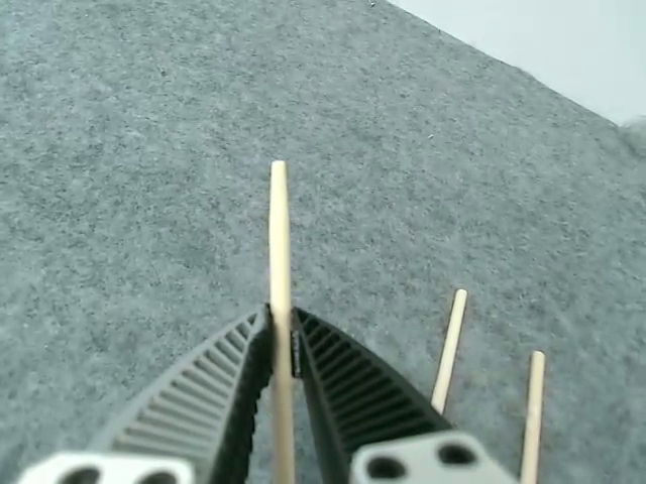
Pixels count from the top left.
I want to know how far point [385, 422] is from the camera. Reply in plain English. From the viewpoint of this photo, point [385, 422] is 8.5 cm away.
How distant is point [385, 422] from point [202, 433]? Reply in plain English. The distance from point [202, 433] to point [385, 422] is 3.3 cm.
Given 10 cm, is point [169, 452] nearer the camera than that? yep
